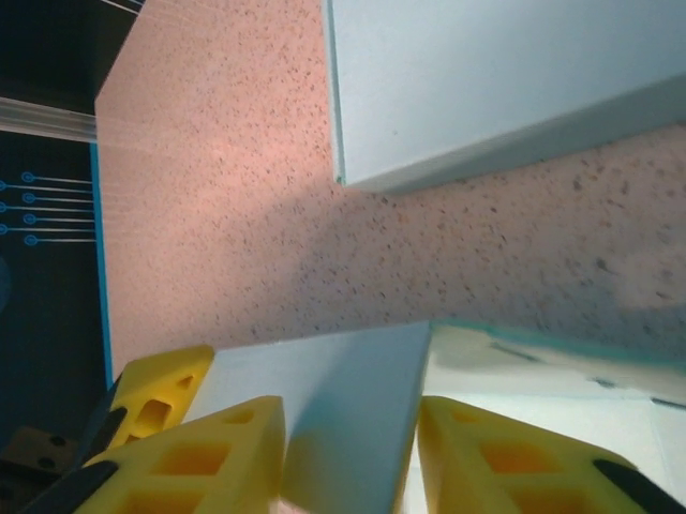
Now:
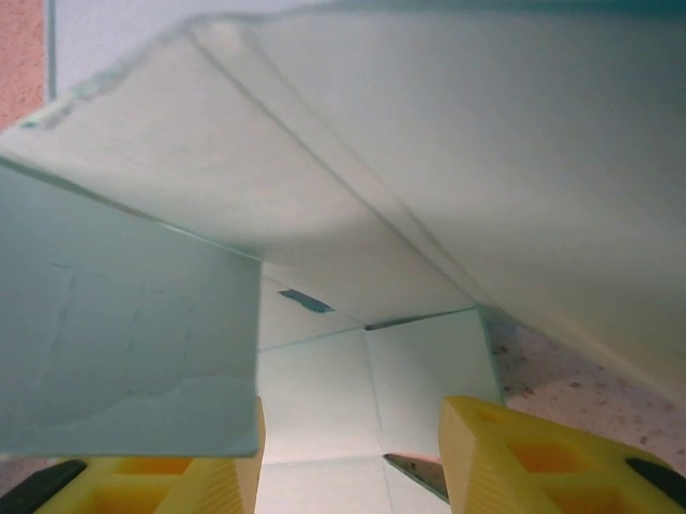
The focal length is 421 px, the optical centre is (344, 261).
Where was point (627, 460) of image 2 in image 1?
on the gripper
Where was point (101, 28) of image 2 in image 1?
[385, 62]
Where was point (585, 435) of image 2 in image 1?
on the gripper
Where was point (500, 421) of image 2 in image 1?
on the gripper
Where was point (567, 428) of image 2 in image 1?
on the gripper
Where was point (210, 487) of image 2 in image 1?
on the gripper
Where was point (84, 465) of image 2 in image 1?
on the gripper
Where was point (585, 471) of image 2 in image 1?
on the gripper
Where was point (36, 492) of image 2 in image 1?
on the gripper
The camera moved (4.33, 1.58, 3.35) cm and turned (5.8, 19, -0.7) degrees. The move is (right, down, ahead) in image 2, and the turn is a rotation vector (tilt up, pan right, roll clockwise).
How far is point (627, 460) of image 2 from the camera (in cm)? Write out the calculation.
Match in image 1: it moves with the camera, so can't triangulate
Estimated depth ≈ 6.2 cm
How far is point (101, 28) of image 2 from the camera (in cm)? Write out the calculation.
Match in image 1: (385, 62)
Lens distortion: small
With the camera's turn undone = (385, 62) rotated by (-5.8, -19, 0.7) degrees = (247, 108)
Shift in x = 247 - 101 = 146 px
Pixels from centre = 247 - 344 = -97 px
Depth = (focal length · move right - pixels from centre · move ahead) / shift = (421 · 4.33 - (-97) · 3.35) / 146 = (1822.93 - (-324.95)) / 146 = 2147.88 / 146 = 14.7 cm
